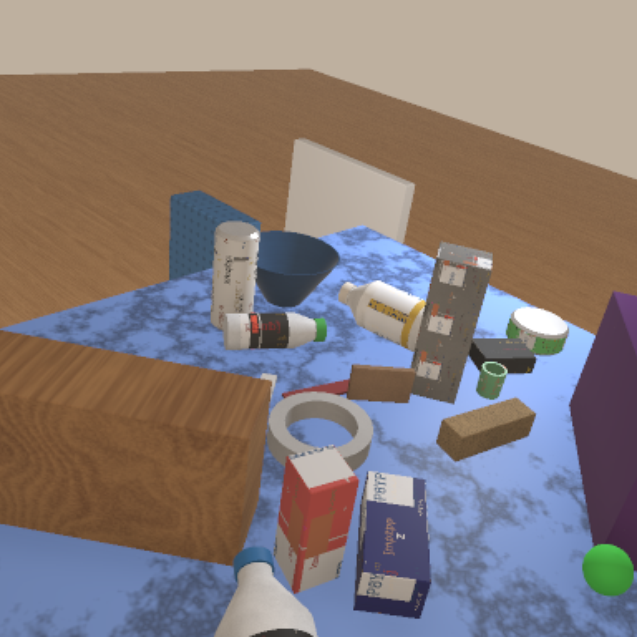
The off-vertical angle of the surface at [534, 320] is 89°.
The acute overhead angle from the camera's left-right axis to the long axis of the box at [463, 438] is 29°.
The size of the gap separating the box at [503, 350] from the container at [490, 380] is 0.02 metres.
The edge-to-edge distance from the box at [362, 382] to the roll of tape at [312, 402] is 0.03 metres.
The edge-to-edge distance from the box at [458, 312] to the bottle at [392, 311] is 0.02 metres.
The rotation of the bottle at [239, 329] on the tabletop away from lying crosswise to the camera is 14°.
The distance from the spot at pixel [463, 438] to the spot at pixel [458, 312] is 0.14 metres.
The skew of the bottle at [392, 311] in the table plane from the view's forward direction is 57°.
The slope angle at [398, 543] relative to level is 0°.
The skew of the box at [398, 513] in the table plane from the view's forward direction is 2°.
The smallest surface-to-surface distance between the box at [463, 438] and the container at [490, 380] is 0.04 metres.
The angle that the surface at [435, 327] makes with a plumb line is 0°.
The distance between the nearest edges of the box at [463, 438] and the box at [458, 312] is 0.05 metres.
